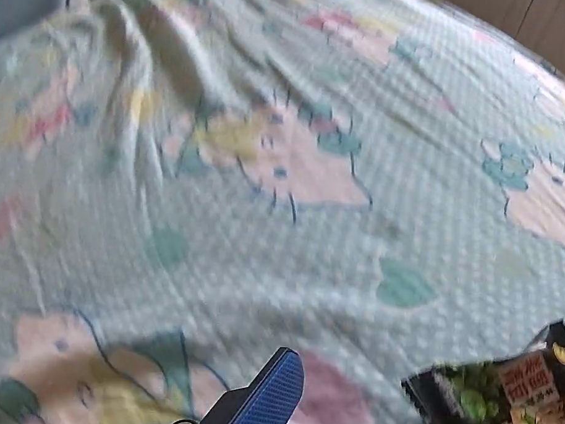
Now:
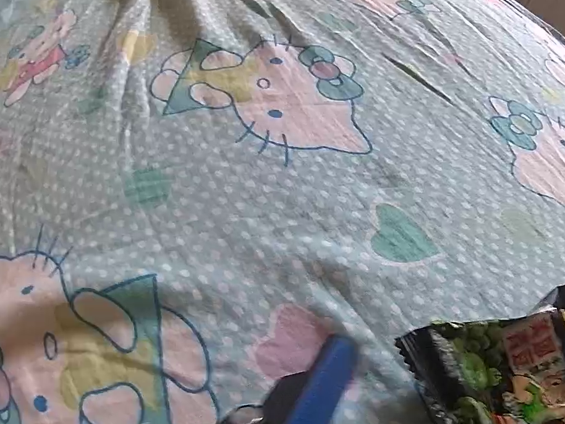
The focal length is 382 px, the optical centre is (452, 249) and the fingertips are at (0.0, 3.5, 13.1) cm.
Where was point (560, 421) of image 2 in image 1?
out of view
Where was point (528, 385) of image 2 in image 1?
[524, 415]
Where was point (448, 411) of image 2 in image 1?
out of view
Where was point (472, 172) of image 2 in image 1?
[467, 218]
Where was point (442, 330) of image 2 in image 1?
[444, 372]
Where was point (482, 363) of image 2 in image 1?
[481, 398]
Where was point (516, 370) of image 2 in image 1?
[513, 402]
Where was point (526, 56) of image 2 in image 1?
[516, 94]
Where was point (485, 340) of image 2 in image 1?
[482, 377]
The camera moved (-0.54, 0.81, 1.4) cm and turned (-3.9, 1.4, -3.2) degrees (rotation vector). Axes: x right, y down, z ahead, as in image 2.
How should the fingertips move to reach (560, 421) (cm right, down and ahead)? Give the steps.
Same point in image 1: out of view, so can't triangulate
Estimated depth ≈ 12.2 cm
Right of the camera ≈ 3.8 cm
Down from the camera ≈ 6.1 cm
From the fingertips = (right, down, depth) - fingertips = (3.8, 6.1, 12.2) - (0.0, 3.5, 13.1) = (3.8, 2.6, -0.9) cm
Between the fingers? no
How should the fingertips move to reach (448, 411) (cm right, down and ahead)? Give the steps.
Same point in image 1: out of view, so can't triangulate
Estimated depth ≈ 11.1 cm
Right of the camera ≈ -0.1 cm
Down from the camera ≈ 5.1 cm
From the fingertips = (right, down, depth) - fingertips = (-0.1, 5.1, 11.1) - (0.0, 3.5, 13.1) = (-0.1, 1.6, -2.0) cm
Between the fingers? maybe
